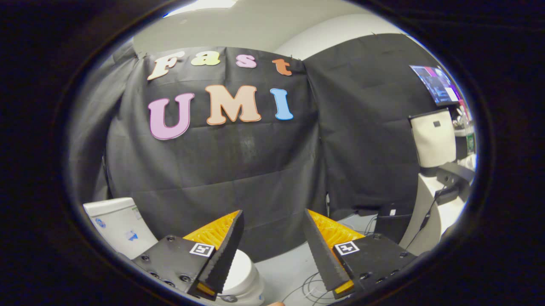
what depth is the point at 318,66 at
The z-distance from the camera to the point at 318,66 is 101.9cm.
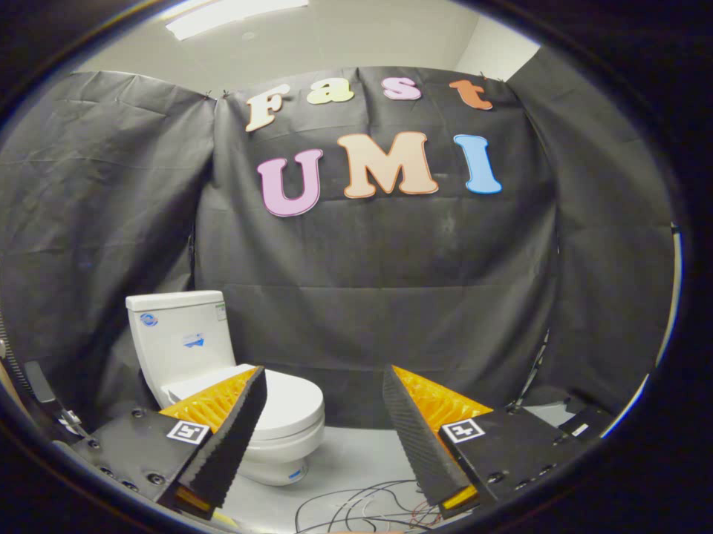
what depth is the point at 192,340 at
The z-distance from the camera to the point at 192,340 is 58.9cm.
